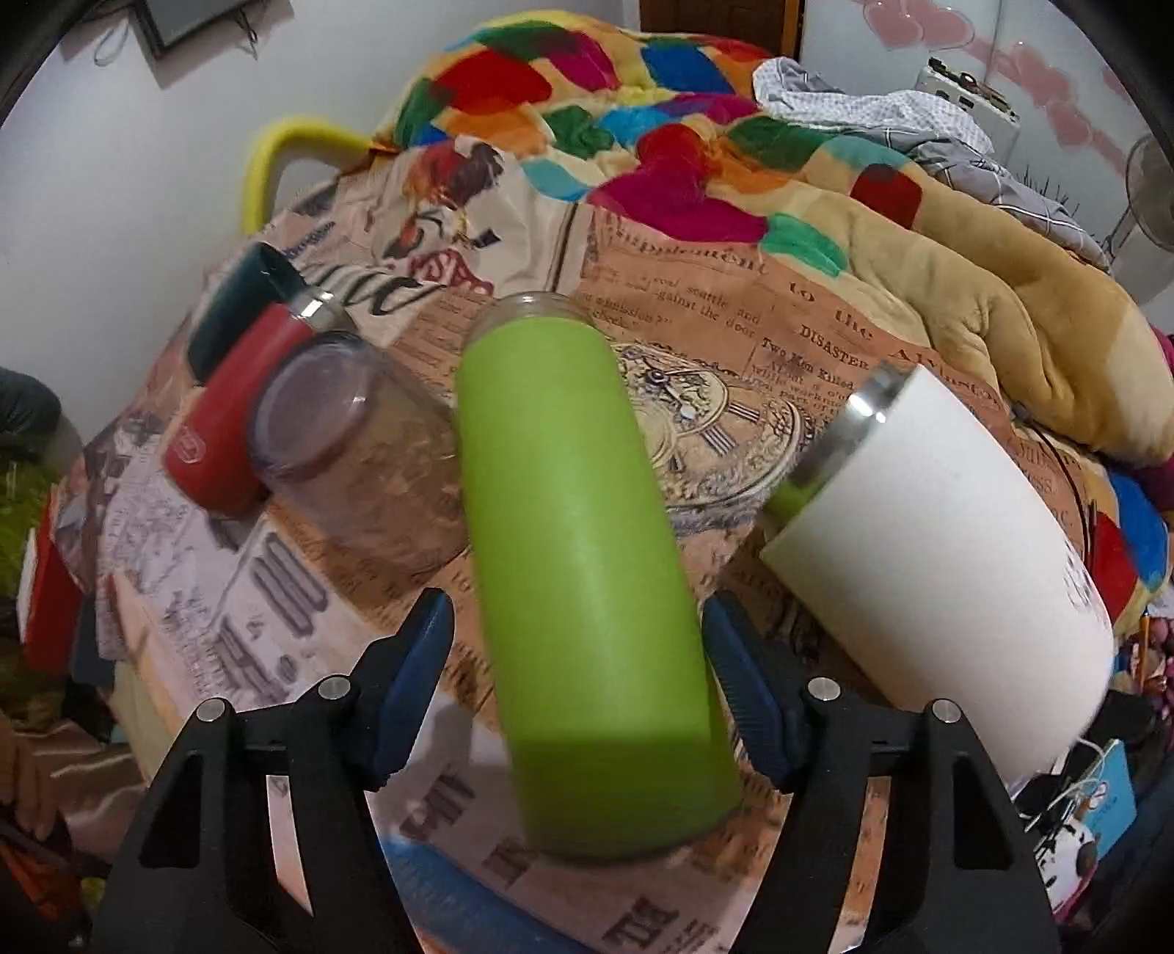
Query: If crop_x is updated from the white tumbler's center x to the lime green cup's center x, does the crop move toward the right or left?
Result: left
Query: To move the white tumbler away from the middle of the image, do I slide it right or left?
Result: right
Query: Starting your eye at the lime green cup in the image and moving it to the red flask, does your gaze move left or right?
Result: left
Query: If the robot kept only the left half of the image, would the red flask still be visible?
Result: yes
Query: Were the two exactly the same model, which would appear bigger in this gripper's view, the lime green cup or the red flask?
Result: the lime green cup
